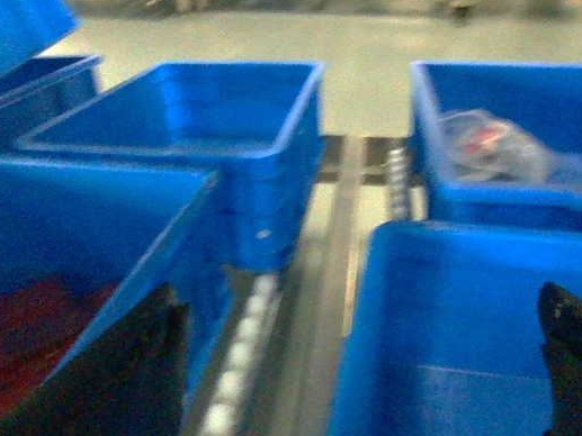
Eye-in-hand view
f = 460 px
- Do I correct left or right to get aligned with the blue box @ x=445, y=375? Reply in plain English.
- Horizontally, the blue box @ x=445, y=375 is offset from the gripper to the right.
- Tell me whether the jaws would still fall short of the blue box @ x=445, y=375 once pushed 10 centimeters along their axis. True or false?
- true
